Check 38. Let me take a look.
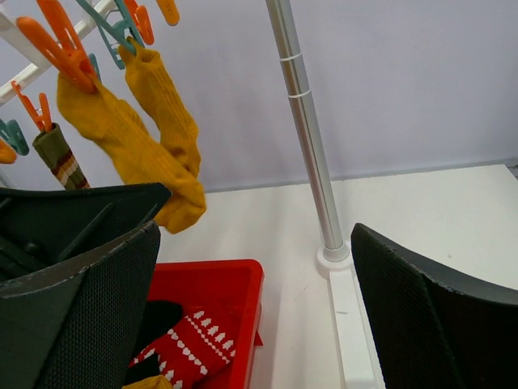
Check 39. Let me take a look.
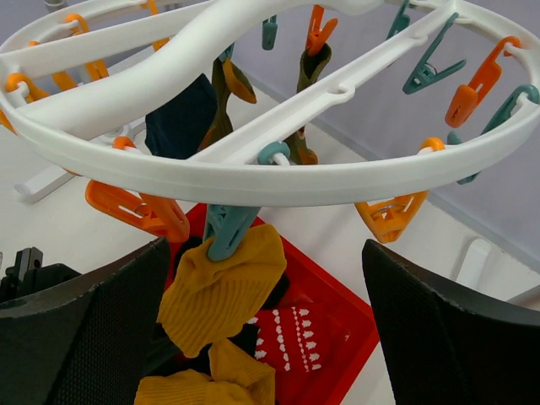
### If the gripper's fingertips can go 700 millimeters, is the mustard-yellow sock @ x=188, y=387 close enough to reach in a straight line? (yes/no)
yes

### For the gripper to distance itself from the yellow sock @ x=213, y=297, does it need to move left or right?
right

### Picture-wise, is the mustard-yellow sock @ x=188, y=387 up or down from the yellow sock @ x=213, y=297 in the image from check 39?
down

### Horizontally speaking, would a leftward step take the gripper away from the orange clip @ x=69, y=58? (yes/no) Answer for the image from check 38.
no

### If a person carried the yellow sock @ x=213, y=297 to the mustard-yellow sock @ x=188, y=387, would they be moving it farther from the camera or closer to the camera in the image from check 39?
farther

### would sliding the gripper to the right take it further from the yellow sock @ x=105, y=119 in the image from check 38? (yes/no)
yes

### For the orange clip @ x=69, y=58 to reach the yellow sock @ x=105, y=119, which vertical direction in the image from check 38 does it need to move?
down

